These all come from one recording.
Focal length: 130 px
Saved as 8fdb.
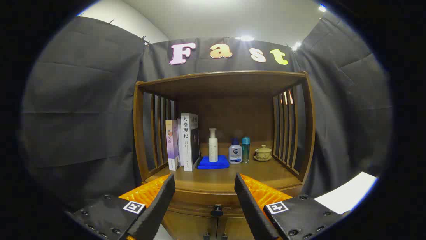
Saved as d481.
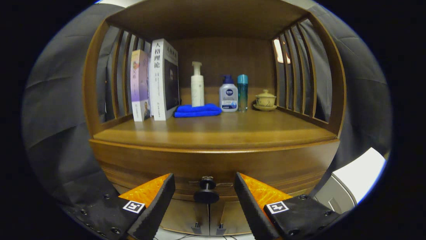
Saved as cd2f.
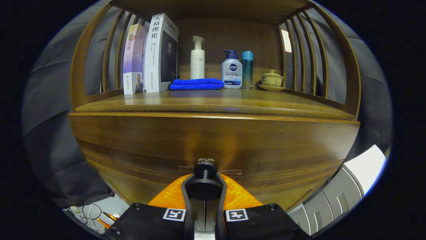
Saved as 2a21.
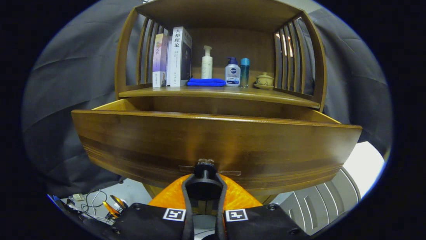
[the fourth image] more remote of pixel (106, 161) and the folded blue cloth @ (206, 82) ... folded blue cloth @ (206, 82)
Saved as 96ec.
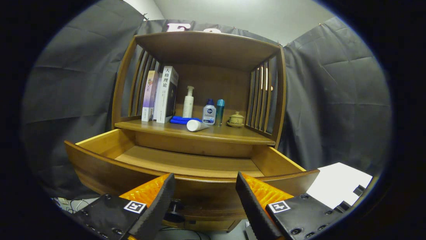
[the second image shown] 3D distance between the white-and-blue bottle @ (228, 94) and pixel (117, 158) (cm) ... 35.7
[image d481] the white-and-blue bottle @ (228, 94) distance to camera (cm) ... 39.6
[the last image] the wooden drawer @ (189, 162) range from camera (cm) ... 39.5
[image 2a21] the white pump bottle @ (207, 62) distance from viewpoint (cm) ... 45.5
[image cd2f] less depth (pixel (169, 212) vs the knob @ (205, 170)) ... pixel (169, 212)
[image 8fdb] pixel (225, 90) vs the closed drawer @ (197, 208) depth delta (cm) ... 16.6
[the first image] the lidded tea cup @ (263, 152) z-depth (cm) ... 54.0
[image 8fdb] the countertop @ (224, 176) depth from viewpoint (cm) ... 42.5
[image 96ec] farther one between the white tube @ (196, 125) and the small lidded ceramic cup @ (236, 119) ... small lidded ceramic cup
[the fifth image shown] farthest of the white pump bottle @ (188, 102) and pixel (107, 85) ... pixel (107, 85)
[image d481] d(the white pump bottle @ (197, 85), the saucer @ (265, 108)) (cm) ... 24.6
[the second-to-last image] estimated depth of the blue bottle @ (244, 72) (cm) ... 46.2
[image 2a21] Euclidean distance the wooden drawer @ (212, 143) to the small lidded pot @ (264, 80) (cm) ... 45.4
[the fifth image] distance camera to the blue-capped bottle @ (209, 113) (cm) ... 58.2
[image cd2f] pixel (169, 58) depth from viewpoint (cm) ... 30.3
